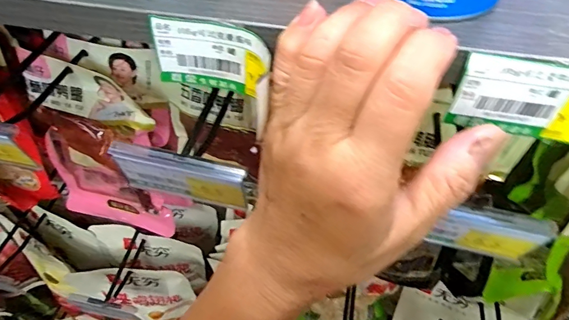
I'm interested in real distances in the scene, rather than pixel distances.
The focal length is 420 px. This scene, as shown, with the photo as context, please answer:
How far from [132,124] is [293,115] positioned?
0.281m

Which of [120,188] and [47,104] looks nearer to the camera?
[47,104]

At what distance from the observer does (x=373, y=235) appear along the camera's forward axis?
16.8 cm

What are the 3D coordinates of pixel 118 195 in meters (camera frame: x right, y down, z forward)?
(-0.216, 0.046, 0.544)

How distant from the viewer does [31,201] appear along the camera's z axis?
55.2cm

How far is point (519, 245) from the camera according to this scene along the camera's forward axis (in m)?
0.230

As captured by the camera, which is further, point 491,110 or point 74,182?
point 74,182

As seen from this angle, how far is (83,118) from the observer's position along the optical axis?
402 mm

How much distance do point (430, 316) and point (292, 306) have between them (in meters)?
0.428

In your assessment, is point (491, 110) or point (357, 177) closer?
point (357, 177)

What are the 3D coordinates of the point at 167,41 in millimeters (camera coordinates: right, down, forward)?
(-54, -55, 194)

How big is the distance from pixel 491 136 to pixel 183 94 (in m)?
0.291

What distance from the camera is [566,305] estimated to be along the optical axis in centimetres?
36.2

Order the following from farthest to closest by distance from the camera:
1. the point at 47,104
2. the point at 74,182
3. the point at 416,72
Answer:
the point at 74,182 → the point at 47,104 → the point at 416,72

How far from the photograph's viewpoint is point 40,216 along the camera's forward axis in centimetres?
60.2

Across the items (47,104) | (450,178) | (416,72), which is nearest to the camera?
(416,72)

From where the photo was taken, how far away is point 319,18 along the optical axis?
16.7 cm

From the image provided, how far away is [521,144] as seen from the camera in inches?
13.02

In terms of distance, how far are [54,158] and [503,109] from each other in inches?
18.50

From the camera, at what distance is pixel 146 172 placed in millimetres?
260

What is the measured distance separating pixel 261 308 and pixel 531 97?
0.497ft

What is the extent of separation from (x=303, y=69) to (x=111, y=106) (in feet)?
0.943

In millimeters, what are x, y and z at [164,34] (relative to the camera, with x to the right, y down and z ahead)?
(-55, -57, 191)
